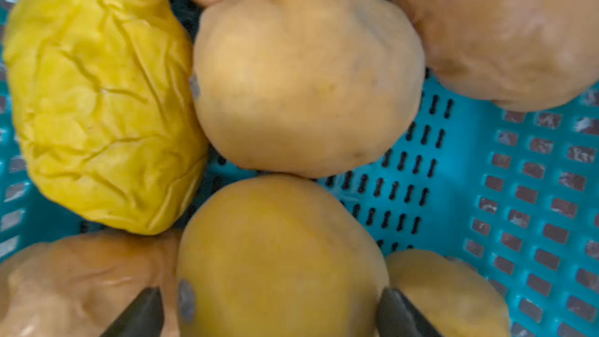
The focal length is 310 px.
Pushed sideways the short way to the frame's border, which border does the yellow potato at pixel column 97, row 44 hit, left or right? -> Left
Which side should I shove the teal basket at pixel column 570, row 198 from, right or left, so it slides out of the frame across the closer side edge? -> Left
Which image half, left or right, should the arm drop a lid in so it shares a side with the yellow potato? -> Left
